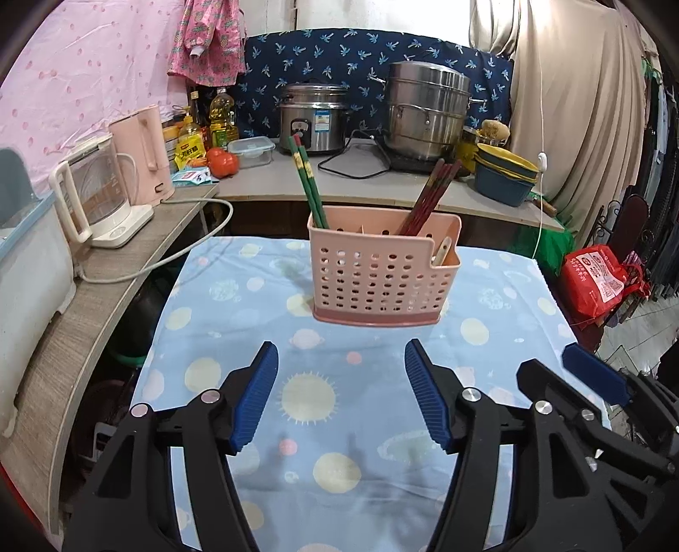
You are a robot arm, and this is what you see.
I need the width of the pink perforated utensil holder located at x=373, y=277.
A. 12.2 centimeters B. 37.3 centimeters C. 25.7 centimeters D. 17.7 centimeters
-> D. 17.7 centimeters
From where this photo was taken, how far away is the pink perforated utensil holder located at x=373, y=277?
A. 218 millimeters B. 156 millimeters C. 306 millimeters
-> C. 306 millimeters
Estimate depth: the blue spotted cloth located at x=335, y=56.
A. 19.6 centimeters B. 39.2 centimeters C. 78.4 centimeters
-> C. 78.4 centimeters
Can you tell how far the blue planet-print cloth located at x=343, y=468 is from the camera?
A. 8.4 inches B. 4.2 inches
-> A. 8.4 inches
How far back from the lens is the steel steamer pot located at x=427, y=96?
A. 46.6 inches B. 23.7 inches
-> B. 23.7 inches
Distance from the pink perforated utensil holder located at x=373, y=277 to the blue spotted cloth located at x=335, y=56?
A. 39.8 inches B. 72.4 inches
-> A. 39.8 inches
